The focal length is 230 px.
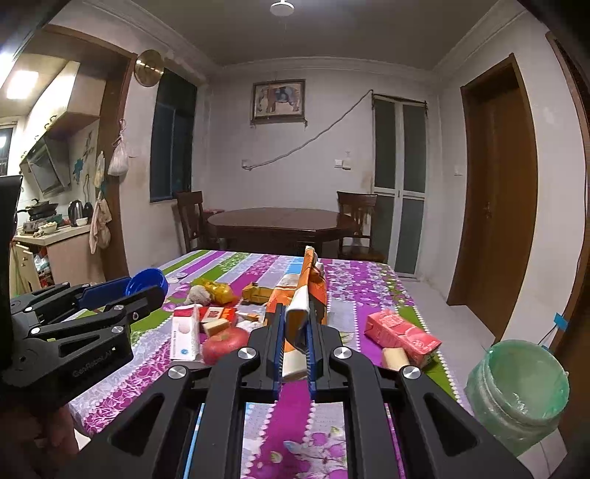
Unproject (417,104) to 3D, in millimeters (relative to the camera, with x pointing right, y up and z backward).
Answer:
(1390, 1656, -1904)

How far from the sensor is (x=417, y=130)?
2.025 metres

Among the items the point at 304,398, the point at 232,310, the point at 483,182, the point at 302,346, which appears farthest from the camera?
the point at 483,182

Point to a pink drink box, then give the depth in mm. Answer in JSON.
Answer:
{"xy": [402, 334], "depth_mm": 312}

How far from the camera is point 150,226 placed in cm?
161.8

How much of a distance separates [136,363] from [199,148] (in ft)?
8.400

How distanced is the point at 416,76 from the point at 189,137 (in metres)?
2.699

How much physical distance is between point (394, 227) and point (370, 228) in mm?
305

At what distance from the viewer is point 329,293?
54.5cm

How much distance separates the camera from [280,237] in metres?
1.297

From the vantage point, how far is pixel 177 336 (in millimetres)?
312

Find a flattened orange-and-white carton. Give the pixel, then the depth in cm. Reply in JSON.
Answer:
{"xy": [301, 306], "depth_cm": 10.9}

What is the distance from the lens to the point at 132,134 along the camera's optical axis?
120.1cm

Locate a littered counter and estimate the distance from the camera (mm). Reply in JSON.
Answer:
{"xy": [354, 287], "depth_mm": 577}

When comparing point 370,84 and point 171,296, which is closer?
point 171,296

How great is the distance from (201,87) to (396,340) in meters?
2.948

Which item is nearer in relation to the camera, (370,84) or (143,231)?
(143,231)

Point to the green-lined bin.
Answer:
(516, 391)

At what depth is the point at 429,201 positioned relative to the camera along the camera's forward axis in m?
2.172

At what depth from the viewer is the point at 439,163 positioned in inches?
80.26

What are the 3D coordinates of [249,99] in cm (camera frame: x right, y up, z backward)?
(-52.2, 170.6, -211.6)
